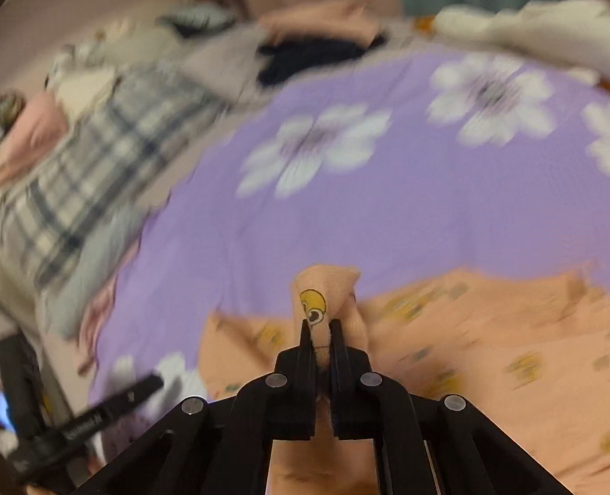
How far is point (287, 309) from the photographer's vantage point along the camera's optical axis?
23.4 centimetres

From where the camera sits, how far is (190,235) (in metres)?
0.358

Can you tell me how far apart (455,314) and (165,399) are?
0.881ft

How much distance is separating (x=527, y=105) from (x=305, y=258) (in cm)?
42.7

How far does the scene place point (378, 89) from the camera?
1.461 ft

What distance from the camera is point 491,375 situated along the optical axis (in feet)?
0.455

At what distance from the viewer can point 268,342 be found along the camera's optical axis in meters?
0.208

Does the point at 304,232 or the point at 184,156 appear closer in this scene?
the point at 304,232

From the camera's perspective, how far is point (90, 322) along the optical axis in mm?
279

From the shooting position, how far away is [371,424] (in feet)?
0.203

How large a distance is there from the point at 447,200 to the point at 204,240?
0.968 feet

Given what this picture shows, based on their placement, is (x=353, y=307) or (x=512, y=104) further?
(x=512, y=104)

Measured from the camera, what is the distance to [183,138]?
0.609 metres

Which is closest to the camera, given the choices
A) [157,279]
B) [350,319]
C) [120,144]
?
[350,319]

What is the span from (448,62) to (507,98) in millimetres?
138

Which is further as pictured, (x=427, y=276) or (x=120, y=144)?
(x=120, y=144)

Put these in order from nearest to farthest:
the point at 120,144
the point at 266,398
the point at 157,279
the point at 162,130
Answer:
the point at 266,398
the point at 157,279
the point at 120,144
the point at 162,130

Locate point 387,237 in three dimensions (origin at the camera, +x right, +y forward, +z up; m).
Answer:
(0.079, 0.252, 0.010)

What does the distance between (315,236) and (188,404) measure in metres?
0.230

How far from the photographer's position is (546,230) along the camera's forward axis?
18.9 cm

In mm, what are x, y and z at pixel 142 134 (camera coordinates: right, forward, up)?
(-390, 527, 271)

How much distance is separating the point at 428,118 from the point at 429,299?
320mm

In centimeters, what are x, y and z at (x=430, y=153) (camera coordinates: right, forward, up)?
(16.4, 31.6, 12.5)
